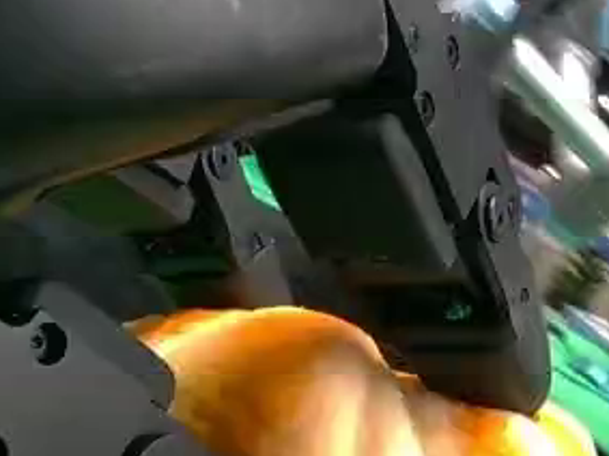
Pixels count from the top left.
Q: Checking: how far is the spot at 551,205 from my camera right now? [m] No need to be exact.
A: 1.60 m, roughly.
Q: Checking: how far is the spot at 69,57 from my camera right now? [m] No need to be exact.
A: 0.06 m, roughly.
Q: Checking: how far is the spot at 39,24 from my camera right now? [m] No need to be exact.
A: 0.06 m, roughly.
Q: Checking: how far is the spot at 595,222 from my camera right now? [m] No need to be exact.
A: 1.54 m, roughly.
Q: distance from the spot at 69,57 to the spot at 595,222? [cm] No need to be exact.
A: They're about 158 cm apart.
